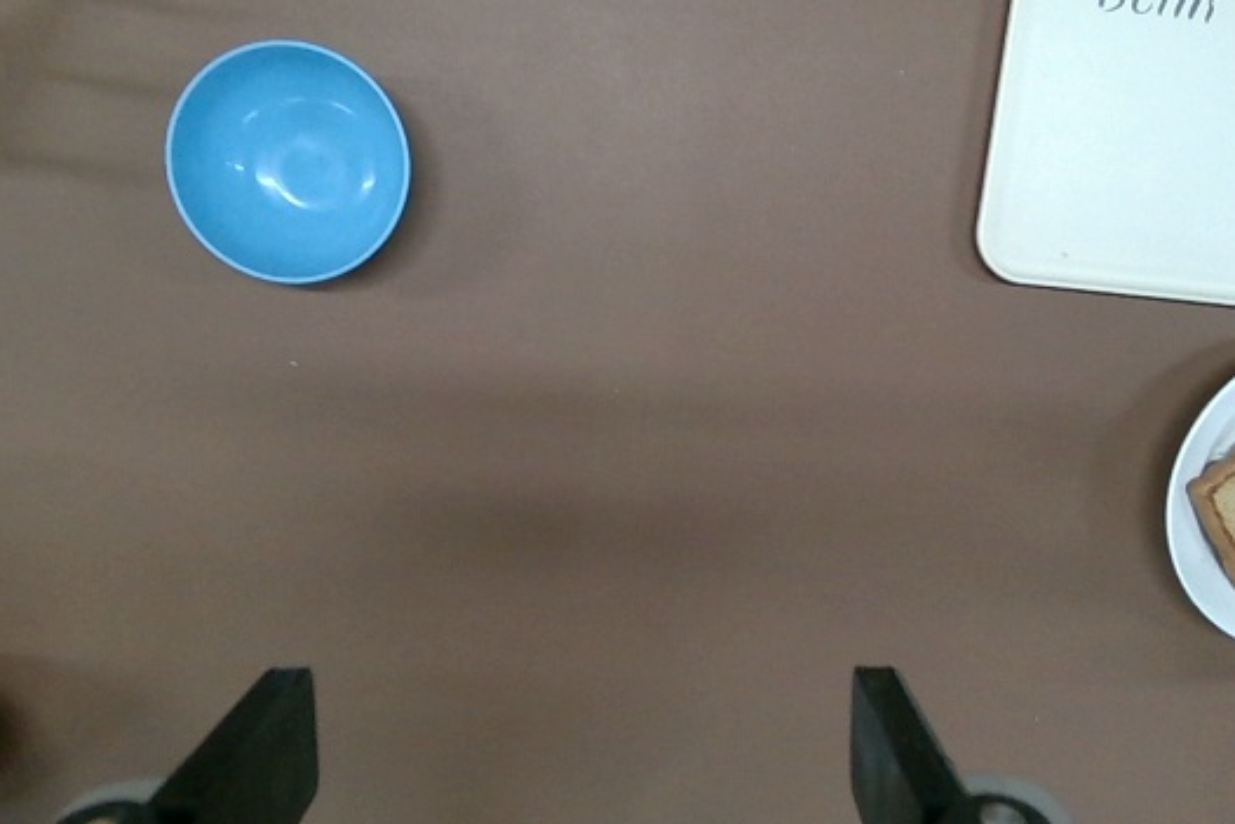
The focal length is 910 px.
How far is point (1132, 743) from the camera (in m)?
0.660
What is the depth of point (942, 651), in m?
0.638
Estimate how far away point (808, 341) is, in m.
0.600
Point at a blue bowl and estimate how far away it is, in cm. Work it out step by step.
Position in the image: (289, 163)
Opposite edges: (167, 161), (409, 161)
Size in the image = 409 - 167 = 242 px
Real size ≈ 13.5 cm
Distance from the camera = focal length × real size / size in the image = 910 × 13.5 / 242 = 50.8 cm
